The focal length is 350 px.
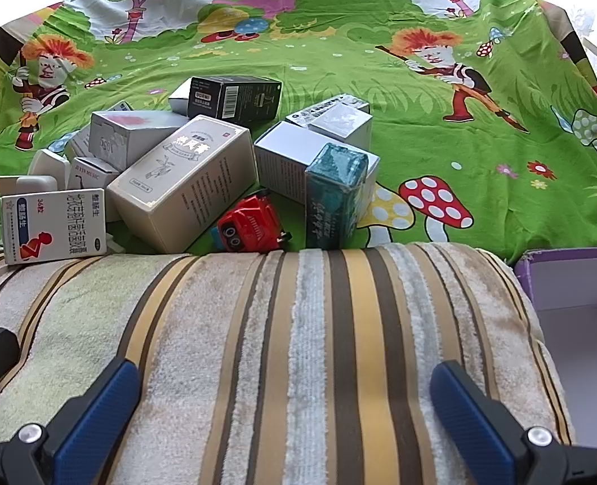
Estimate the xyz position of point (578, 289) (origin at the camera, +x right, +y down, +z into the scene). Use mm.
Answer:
(284, 43, 264)

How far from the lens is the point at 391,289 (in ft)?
0.432

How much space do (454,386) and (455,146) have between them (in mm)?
277

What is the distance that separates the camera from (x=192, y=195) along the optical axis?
21.4 centimetres

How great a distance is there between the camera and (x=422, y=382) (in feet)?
0.325

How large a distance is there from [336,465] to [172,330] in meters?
0.070

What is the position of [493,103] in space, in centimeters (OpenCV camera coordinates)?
(25.0, -18.0, 36.9)

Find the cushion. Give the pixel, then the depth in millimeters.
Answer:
(280,388), 94 millimeters

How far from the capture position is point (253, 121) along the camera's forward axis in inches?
12.67

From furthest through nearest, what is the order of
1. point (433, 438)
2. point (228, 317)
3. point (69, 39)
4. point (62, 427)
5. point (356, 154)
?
point (69, 39) > point (356, 154) > point (228, 317) > point (433, 438) > point (62, 427)

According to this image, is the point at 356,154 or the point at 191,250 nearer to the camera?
the point at 356,154

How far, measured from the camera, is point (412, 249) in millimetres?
168

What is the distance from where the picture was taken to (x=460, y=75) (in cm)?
40.7

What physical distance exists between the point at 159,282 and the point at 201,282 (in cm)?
2.0

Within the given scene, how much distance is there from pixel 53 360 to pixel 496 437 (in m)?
0.148

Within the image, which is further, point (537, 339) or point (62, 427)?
point (537, 339)

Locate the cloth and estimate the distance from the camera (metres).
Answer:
(477,158), 0.292 metres

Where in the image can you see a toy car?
[249, 228]

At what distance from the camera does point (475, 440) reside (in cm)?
7.1

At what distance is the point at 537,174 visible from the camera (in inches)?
10.97
